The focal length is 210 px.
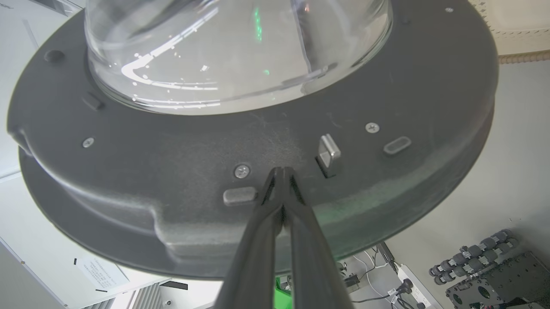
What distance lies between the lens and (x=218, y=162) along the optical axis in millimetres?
131

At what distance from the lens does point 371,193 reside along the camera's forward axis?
115 mm

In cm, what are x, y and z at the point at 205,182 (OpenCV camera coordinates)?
(-4.1, 0.8, 12.5)

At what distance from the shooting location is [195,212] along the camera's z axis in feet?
0.380

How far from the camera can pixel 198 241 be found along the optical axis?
0.363 ft

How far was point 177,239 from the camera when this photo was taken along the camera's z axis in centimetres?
11.2

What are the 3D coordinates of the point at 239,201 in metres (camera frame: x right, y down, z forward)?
(-0.019, 0.018, 0.116)

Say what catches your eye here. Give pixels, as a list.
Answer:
- bulging glass bowl [236, 51]
- small latch tongue [329, 152]
- screw [242, 171]

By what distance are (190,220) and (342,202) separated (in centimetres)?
8.3

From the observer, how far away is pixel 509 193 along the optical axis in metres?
0.427

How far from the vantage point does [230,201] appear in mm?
116

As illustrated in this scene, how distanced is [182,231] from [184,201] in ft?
0.056

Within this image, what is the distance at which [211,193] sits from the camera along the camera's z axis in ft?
0.396

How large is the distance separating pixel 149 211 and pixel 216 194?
0.039m
